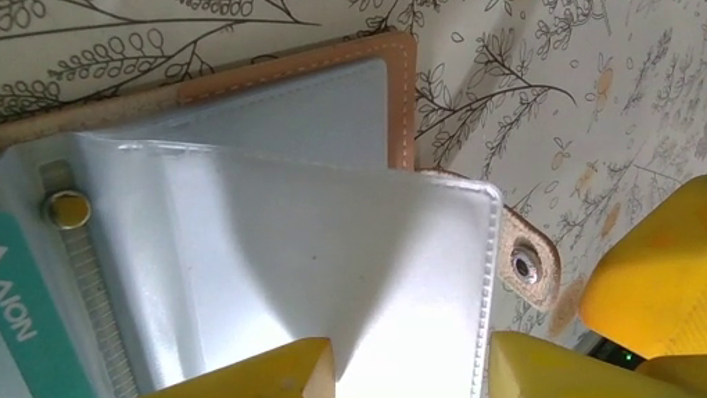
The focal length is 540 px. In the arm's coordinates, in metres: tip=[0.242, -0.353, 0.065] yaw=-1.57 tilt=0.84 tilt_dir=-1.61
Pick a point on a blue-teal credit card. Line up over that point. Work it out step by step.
Blue-teal credit card: at (3, 301)
Going straight down, the gripper lands at: (412, 360)
Gap right in the picture ≈ -0.046 m
Gap up in the picture ≈ 0.022 m
Picture right, in the arm's axes = (cos(yaw), sin(yaw)) = (cos(-1.57), sin(-1.57)) = (0.001, -1.000)
Picture up, in the arm's axes = (-sin(yaw), cos(yaw)) = (1.000, 0.001)
Move = gap right · picture right + gap up · picture up = -0.046 · (0.001, -1.000) + 0.022 · (1.000, 0.001) = (0.022, 0.046) m
New position = tip + move = (0.242, -0.353) + (0.022, 0.046) = (0.264, -0.307) m
Length of the move = √(0.022² + 0.046²) = 0.051 m
Lined up before moving (within 0.02 m)? 0.051 ≥ 0.02, so no
